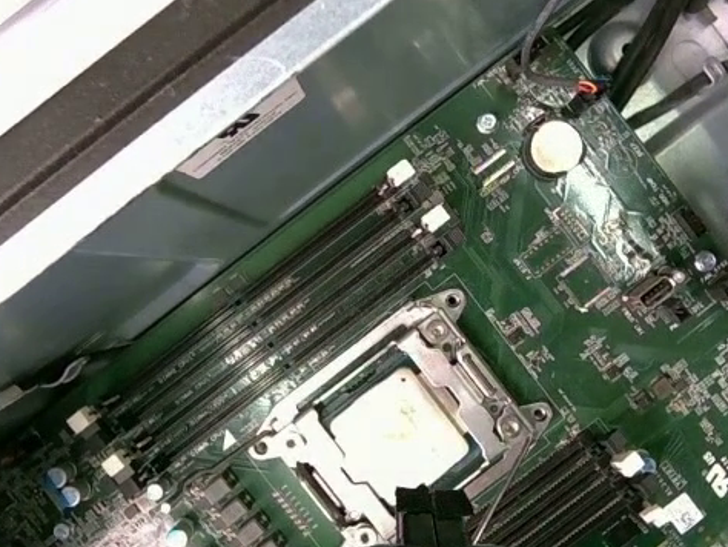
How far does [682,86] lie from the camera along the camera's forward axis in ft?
0.800

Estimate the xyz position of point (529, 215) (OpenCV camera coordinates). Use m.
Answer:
(0.064, -0.022, 0.233)

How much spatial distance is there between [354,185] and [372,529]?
0.132m

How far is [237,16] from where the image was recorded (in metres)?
0.087

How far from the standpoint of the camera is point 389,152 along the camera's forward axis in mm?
236

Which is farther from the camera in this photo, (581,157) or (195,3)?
(581,157)

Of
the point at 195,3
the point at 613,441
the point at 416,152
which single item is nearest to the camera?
the point at 195,3

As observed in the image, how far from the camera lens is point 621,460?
214 mm

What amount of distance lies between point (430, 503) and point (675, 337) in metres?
0.142

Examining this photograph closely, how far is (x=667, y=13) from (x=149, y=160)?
228 millimetres

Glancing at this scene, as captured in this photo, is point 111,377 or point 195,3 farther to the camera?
point 111,377

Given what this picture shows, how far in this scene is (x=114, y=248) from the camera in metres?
0.141

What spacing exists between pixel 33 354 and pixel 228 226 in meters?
0.068

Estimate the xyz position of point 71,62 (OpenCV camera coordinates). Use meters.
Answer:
(-0.122, -0.088, 0.259)

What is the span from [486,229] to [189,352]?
0.408 ft

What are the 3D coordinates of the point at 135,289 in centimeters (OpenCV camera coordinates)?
(-7.3, 0.5, 19.8)

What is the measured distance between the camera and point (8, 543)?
0.242m

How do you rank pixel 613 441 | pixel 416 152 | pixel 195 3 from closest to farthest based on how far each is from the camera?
1. pixel 195 3
2. pixel 613 441
3. pixel 416 152

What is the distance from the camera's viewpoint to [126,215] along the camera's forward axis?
0.420ft

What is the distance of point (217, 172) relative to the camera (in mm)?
142

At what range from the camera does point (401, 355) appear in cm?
23.2

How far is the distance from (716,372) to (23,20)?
12.49 inches

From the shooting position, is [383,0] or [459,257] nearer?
[383,0]
